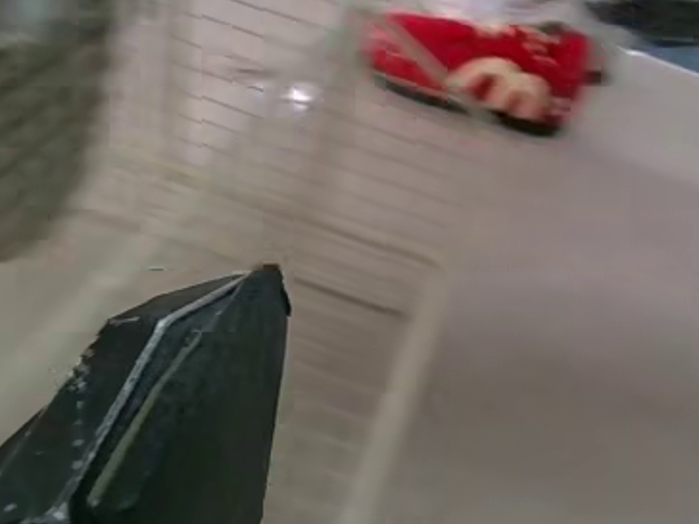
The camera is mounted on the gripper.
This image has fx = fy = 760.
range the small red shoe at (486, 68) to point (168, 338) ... 489 millimeters
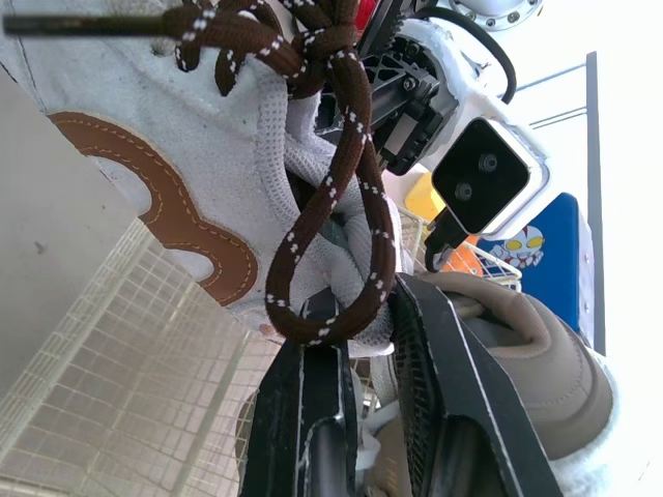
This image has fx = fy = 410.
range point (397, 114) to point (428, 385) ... 136 millimeters
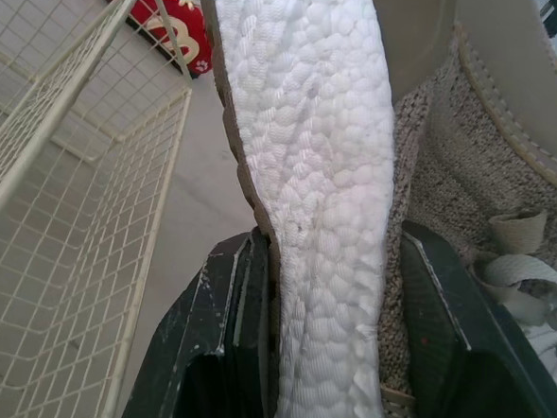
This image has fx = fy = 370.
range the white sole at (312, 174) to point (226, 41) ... 36 millimeters
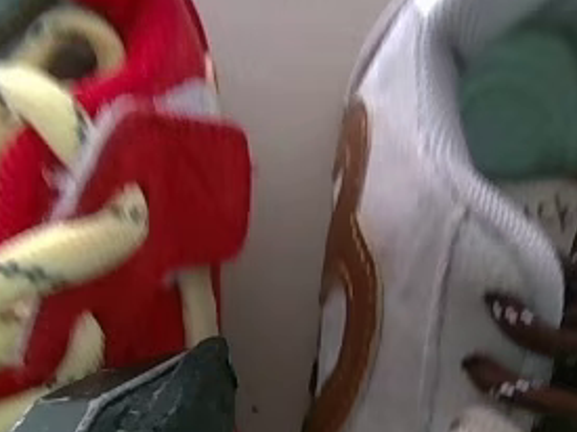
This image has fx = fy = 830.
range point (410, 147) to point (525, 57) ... 33 millimeters
